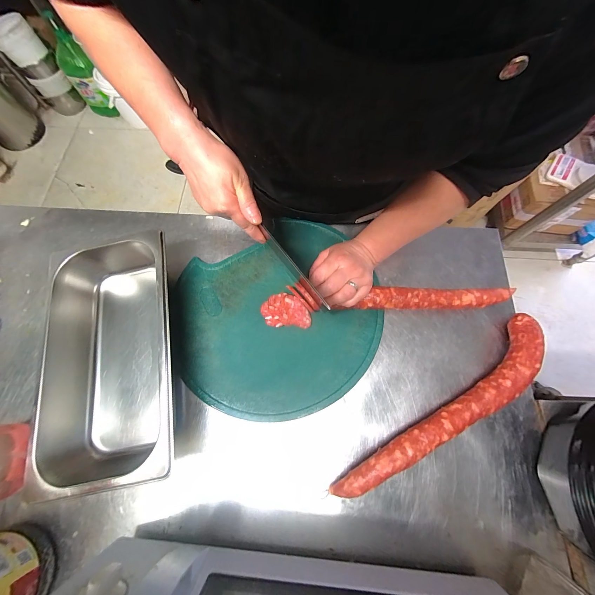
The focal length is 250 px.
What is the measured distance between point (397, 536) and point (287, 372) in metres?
0.238

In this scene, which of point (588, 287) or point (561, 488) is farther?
point (588, 287)

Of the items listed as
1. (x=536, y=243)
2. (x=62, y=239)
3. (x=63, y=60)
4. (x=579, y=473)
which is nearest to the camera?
(x=579, y=473)

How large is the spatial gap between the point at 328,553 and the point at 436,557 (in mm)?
131

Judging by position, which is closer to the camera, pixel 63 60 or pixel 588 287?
pixel 588 287

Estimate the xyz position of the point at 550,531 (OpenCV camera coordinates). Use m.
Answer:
(0.308, 0.284, 0.307)

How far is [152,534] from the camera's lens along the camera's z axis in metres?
0.315

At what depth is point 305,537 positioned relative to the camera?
0.315m

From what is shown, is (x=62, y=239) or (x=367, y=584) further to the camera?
(x=62, y=239)

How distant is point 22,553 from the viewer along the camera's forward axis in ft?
0.919

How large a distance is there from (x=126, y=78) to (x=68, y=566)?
0.564 meters

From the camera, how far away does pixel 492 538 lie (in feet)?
1.012

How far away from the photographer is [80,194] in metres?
1.442

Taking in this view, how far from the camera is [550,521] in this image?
31.0 centimetres

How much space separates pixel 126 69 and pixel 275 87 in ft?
0.617

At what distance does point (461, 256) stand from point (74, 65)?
2174mm

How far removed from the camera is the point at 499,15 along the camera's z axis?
0.133 meters

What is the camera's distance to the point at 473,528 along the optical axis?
0.311 meters

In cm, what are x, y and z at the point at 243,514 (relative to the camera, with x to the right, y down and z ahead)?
(-6.9, 27.9, 32.5)

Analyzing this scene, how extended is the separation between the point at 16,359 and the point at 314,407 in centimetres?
46.3

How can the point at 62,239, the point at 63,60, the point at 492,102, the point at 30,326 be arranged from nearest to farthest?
1. the point at 492,102
2. the point at 30,326
3. the point at 62,239
4. the point at 63,60

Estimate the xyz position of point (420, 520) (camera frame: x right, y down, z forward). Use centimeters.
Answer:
(15.4, 27.8, 31.5)

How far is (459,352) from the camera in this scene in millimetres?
380
